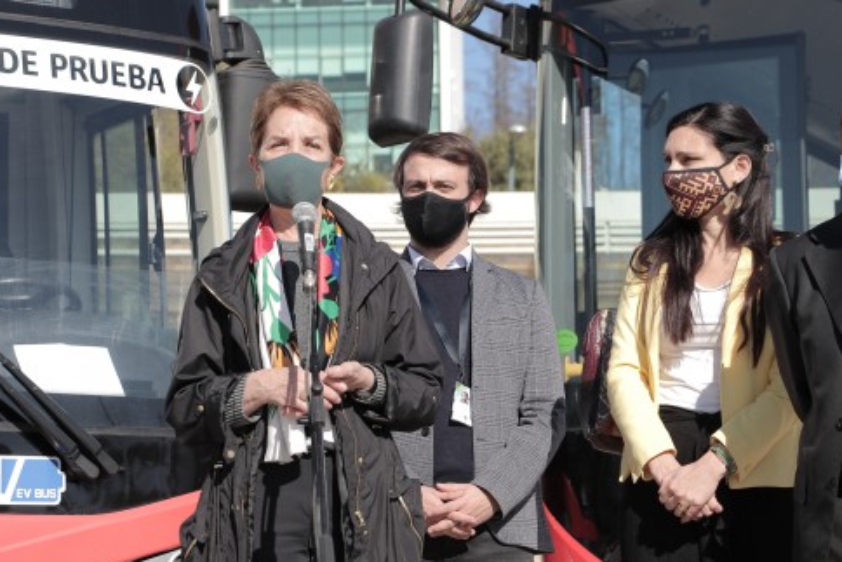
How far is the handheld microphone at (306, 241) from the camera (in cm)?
418.4
